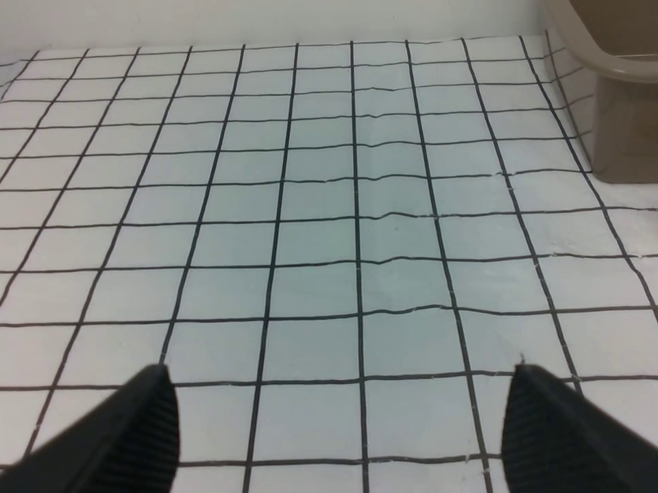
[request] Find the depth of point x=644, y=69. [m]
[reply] 0.307 m.
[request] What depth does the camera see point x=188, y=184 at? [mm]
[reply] 395 mm.
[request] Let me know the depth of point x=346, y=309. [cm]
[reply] 31.0 cm.
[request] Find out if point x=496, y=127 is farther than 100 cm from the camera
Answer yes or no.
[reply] No.
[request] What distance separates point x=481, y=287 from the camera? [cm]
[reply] 31.9 cm.
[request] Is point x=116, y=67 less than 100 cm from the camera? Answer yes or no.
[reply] Yes.
